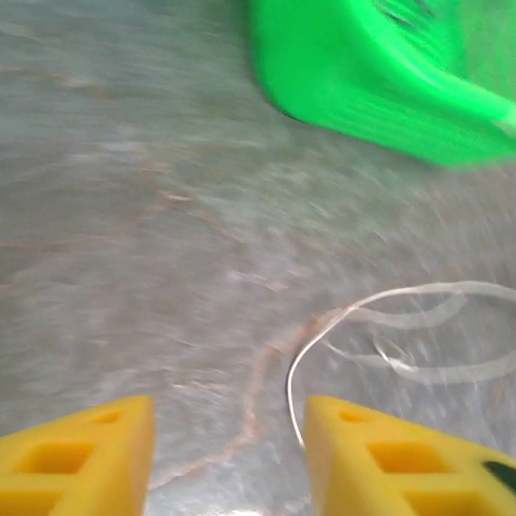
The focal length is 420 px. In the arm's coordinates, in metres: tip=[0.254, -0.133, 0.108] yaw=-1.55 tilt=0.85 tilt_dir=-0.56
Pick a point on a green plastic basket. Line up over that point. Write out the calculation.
Green plastic basket: at (441, 81)
Going straight down, the gripper lands at: (106, 388)
Offset right in the image ≈ 0.100 m
Offset up in the image ≈ 0.119 m
Image right, in the arm's axes = (cos(yaw), sin(yaw)) = (cos(-1.55), sin(-1.55)) = (0.021, -1.000)
Image up, in the arm's axes = (-sin(yaw), cos(yaw)) = (1.000, 0.021)
Move = offset right · image right + offset up · image up = 0.100 · (0.021, -1.000) + 0.119 · (1.000, 0.021) = (0.121, -0.098) m
Goal = tip + move = (0.254, -0.133) + (0.121, -0.098) = (0.375, -0.231) m
Distance to move = √(0.121² + (-0.098)²) = 0.156 m
Lined up to begin with (within 0.02 m)? 0.156 ≥ 0.02, so no
